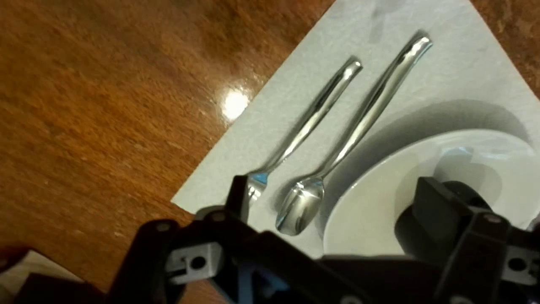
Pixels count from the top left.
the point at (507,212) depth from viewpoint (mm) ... 331
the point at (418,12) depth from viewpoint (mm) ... 221
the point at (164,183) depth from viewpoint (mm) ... 278
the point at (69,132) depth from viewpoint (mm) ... 241
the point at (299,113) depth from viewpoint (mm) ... 254
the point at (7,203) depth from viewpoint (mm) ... 270
